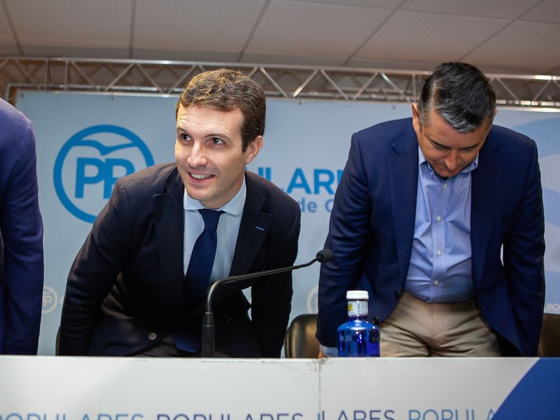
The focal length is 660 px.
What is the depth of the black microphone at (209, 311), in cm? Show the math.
Edges: (200, 356), (329, 249)
Actual size across the view ≈ 38.6 cm
Apparent size = √((329 - 200)² + (356 - 249)²) = 168 px
Distance = focal length · actual size / apparent size = 660 · 38.6 / 168 = 151.6 cm
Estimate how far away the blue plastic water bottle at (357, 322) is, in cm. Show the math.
Edges: (358, 290), (358, 357)
Actual size across the view ≈ 16.3 cm
Apparent size = 357 - 290 = 67 px
Distance = focal length · actual size / apparent size = 660 · 16.3 / 67 = 160.6 cm
